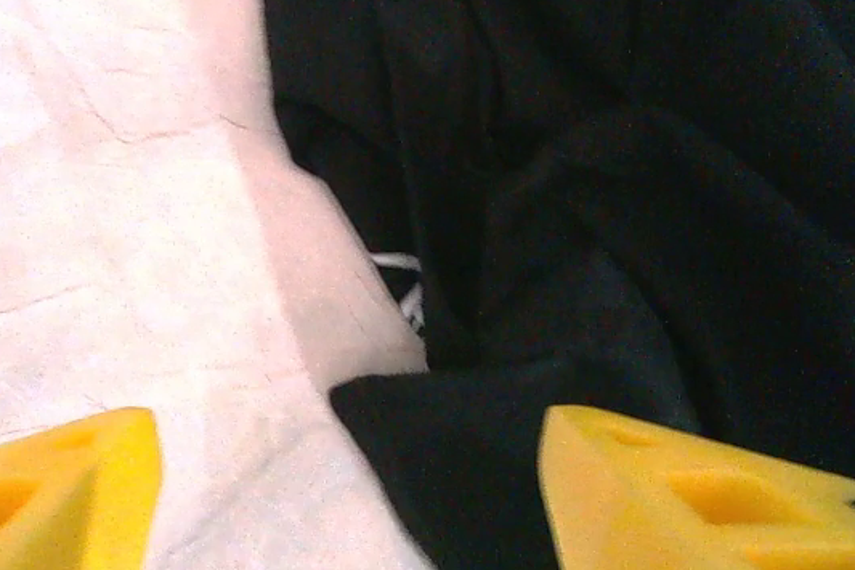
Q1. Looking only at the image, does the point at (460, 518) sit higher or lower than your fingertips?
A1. Lower.

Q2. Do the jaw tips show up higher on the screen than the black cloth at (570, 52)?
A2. No.

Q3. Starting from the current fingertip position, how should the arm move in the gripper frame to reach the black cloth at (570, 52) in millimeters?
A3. Right by 68 mm, then up by 29 mm, then forward by 125 mm.

